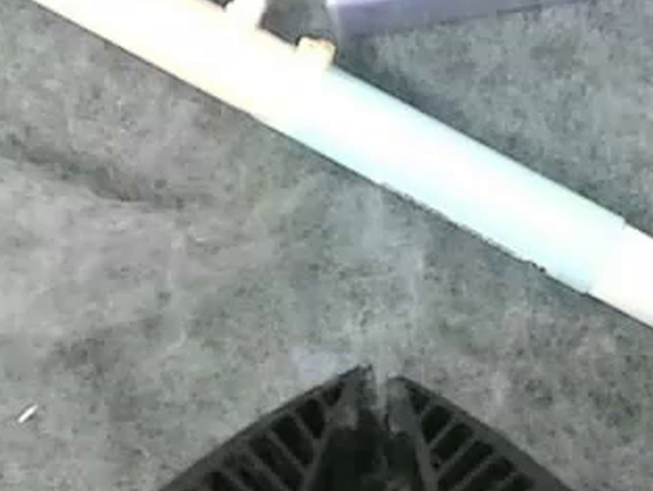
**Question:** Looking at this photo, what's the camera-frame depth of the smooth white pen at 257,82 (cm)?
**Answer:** approximately 13.8 cm

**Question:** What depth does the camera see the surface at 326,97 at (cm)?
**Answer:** approximately 13.6 cm

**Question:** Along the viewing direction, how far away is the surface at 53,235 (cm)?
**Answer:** approximately 14.7 cm

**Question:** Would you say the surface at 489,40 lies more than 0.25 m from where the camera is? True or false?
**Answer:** false

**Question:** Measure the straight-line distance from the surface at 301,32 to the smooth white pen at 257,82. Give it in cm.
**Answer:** approximately 1.4 cm

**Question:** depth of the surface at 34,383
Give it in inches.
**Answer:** approximately 5.7 in

